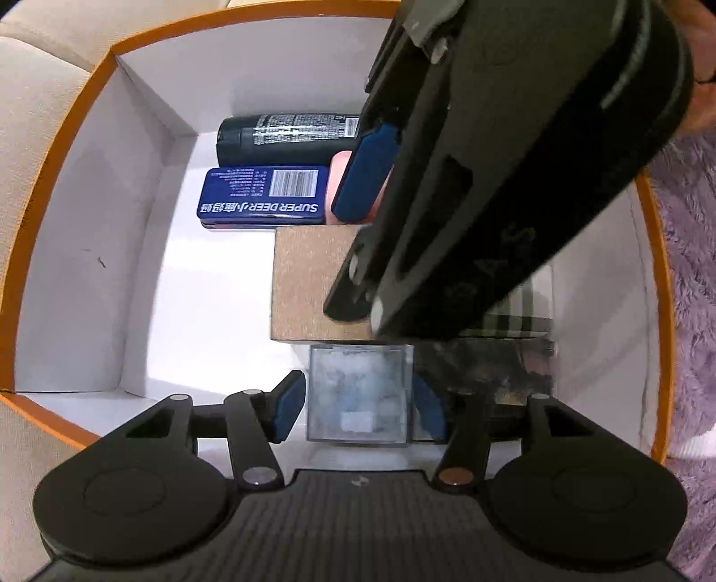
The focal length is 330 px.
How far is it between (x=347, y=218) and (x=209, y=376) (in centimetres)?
13.5

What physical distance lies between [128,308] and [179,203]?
0.290ft

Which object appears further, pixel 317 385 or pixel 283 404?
pixel 317 385

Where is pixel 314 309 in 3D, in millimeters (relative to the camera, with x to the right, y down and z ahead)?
(-25, 3, 172)

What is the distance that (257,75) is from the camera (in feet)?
0.578

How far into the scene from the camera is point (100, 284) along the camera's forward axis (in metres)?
0.173

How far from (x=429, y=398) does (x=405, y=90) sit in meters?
0.133

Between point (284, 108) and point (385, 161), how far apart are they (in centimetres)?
10.6

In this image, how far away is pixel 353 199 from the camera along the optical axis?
0.191m

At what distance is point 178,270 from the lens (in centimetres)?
21.1

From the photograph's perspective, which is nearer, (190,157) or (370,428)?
(370,428)

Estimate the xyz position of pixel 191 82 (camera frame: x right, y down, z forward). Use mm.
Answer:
(-121, -157, 173)

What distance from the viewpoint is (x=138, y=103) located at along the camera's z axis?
176mm

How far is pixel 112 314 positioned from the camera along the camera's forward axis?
18.5cm

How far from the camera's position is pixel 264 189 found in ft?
0.706

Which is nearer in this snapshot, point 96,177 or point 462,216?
point 462,216

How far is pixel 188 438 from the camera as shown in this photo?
71 mm

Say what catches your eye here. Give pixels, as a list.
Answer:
- clear plastic cube (358,394)
- purple shaggy rug (689,269)
